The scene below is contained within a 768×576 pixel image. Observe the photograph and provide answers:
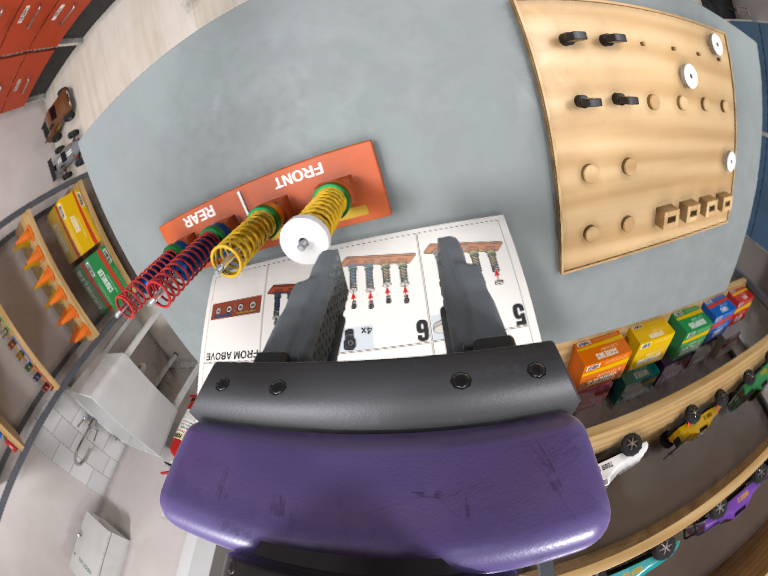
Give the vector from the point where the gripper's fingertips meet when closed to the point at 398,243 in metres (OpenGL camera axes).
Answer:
(0.014, 0.041, -0.184)

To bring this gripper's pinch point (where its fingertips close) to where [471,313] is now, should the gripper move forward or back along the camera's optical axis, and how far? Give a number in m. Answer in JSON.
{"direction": "back", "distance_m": 0.063}

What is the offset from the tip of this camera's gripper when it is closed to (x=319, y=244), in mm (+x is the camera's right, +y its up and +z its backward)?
(-49, 19, -45)

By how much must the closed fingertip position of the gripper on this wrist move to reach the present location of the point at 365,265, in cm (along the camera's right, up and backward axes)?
(-2.5, 1.4, -18.2)

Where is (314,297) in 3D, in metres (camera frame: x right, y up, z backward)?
(-0.028, -0.004, -0.114)

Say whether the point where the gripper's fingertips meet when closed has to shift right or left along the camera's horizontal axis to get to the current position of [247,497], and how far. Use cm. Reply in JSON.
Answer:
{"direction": "left", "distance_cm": 2.9}

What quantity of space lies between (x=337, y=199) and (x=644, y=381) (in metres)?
1.288

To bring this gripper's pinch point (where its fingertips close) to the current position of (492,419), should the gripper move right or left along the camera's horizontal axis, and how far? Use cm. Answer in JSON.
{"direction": "right", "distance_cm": 1.8}

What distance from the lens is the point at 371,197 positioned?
312 mm

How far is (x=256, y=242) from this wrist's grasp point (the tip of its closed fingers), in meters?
0.162

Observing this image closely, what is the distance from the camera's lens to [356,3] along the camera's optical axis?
19.5 centimetres

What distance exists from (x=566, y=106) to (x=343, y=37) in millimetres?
254

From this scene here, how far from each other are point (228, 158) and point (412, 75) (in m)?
0.237

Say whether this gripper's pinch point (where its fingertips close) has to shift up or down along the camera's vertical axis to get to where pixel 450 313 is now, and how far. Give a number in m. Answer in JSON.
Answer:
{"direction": "down", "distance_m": 0.020}

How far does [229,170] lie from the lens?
0.308 meters

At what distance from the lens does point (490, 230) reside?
12.48 inches

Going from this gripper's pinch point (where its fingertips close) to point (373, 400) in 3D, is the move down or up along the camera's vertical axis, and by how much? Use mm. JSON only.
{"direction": "down", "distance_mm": 36}

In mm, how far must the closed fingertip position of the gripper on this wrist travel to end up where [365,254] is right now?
192

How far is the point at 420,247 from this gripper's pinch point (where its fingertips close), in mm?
183

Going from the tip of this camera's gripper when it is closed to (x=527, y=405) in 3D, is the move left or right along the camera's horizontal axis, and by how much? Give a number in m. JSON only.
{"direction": "right", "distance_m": 0.026}
